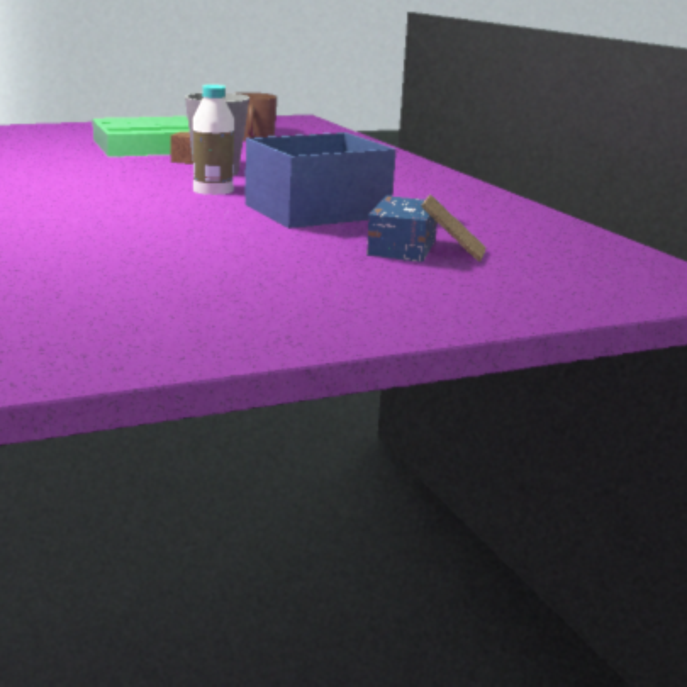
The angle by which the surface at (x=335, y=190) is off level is 90°.
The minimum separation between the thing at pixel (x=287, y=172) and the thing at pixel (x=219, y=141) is 6.2 cm.
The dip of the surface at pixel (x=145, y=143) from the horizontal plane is 90°.
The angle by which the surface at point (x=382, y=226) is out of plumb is 1°.
